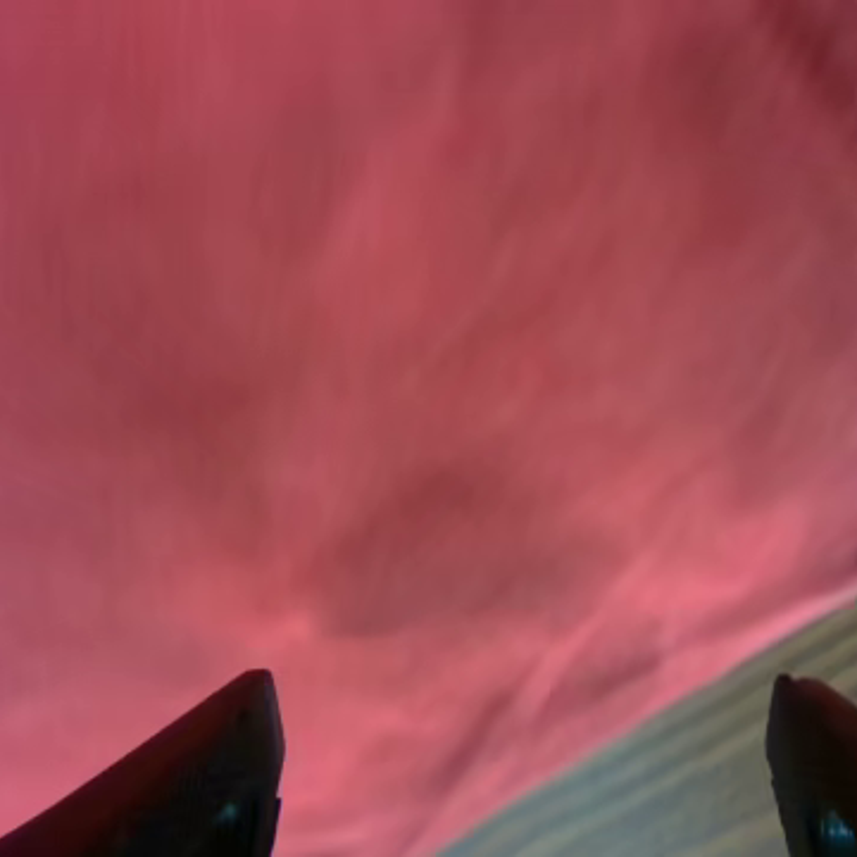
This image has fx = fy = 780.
Aiming the tool tip at the red cloth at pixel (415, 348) without moving forward requires 0.01 m left and 0.04 m up.
Along where the gripper points, the separation between its tips and the red cloth is 0.01 m.
